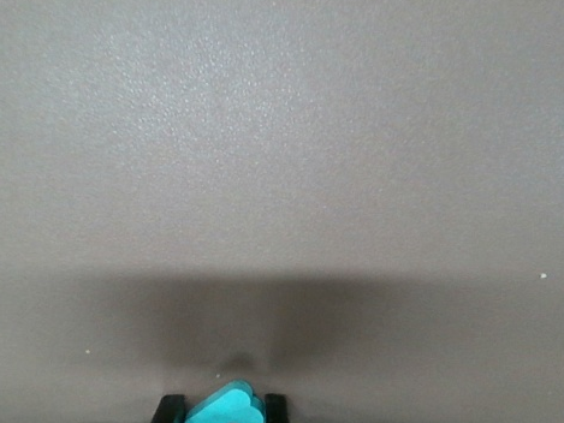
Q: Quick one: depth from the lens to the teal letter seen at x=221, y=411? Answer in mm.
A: 139 millimetres
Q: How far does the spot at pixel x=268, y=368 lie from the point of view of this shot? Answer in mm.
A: 150 millimetres
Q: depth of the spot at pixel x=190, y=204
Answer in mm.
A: 147 millimetres
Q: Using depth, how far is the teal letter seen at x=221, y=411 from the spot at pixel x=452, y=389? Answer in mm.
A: 78 millimetres
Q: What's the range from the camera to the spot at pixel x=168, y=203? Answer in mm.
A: 146 millimetres
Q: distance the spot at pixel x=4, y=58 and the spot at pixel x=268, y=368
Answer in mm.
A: 129 millimetres
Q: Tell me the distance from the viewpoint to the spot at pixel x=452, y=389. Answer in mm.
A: 156 millimetres
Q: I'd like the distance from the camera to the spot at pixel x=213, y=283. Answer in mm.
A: 148 millimetres
